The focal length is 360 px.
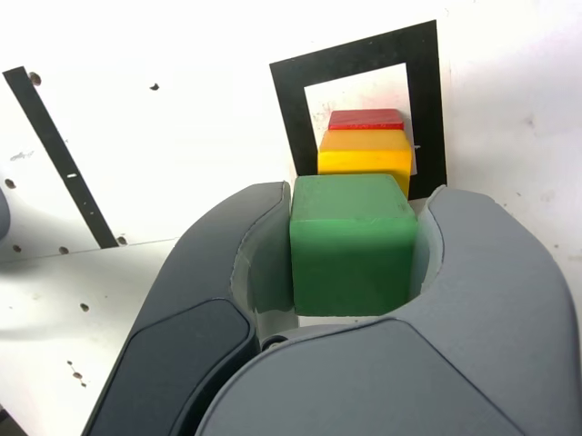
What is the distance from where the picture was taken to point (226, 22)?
0.213 metres

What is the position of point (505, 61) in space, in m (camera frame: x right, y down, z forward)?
(0.122, -0.089, 0.198)

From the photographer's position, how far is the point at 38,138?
0.272 m

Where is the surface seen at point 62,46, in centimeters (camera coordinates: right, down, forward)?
(-15.2, -11.5, 23.6)

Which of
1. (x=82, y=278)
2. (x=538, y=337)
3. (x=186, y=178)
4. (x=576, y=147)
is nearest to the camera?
(x=538, y=337)

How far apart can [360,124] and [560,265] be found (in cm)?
18.5

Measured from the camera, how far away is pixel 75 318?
36.4 cm

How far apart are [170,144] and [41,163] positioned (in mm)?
116

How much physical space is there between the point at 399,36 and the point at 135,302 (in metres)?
0.310

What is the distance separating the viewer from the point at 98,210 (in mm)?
294

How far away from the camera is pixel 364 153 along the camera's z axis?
152mm

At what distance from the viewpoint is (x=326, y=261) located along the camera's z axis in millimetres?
109

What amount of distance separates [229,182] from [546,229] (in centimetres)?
22.2

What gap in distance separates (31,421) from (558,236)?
0.645 metres

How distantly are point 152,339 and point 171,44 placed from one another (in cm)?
21.1

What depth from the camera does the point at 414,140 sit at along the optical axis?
226 mm

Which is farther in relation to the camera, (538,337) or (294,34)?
(294,34)

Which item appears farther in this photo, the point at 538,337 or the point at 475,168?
the point at 475,168

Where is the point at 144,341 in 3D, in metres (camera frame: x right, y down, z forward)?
(-0.028, 0.024, 0.068)

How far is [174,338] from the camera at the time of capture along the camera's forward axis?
6.8 cm

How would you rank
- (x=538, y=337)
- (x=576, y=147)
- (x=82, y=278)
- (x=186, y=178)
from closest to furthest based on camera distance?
(x=538, y=337), (x=576, y=147), (x=186, y=178), (x=82, y=278)

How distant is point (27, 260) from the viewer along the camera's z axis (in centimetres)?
33.6

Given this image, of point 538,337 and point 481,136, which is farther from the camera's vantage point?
point 481,136
